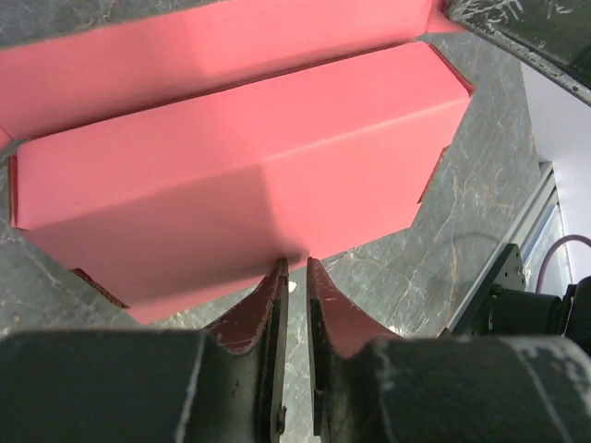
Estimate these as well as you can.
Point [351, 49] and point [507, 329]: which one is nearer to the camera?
Point [351, 49].
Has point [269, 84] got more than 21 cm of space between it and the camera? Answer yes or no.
No.
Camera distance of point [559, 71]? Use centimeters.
11.6 cm.
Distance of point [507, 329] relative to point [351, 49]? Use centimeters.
34.9 cm.
